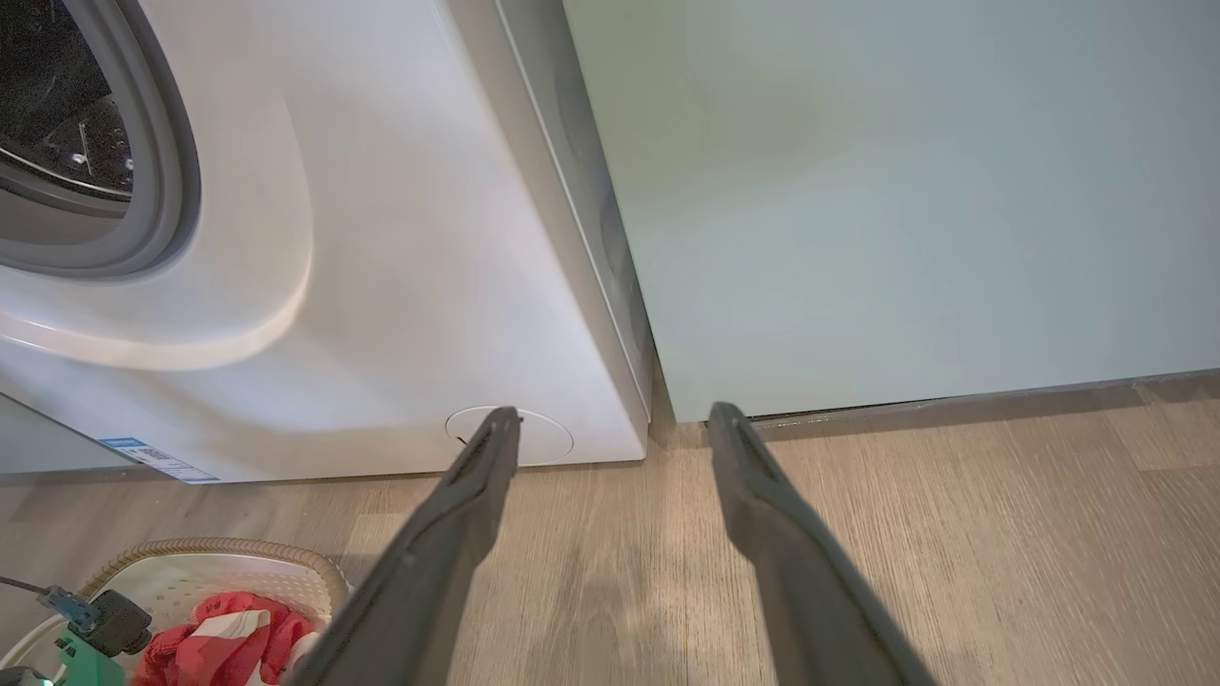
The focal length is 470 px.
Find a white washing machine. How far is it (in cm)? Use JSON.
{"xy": [319, 270], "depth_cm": 25.8}
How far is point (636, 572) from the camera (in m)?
0.401
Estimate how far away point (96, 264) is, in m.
0.291
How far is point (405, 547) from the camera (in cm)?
6.7
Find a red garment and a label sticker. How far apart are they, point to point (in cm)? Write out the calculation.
Red garment: pixel (248, 635), depth ≈ 37.2 cm
Label sticker: pixel (129, 446), depth ≈ 49.3 cm
Difference across the image ≈ 26.4 cm
Depth difference = 49.3 − 37.2 = 12.1 cm
Straight-line distance = √(difference across the image² + depth difference²) = √(26.4² + 12.1²) = 29.0 cm
